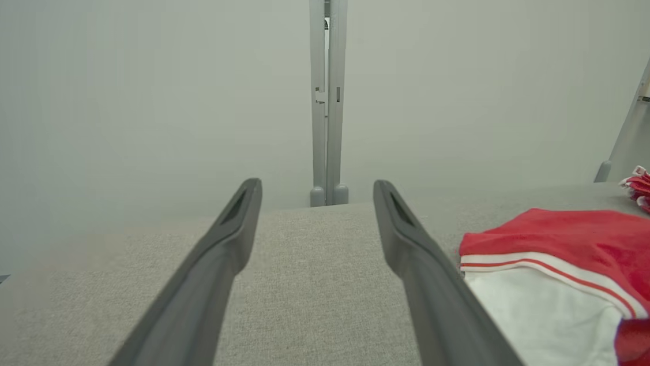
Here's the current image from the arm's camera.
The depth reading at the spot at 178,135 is 620mm.
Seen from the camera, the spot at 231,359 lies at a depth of 220mm.
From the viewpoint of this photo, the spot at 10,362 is 210mm away.
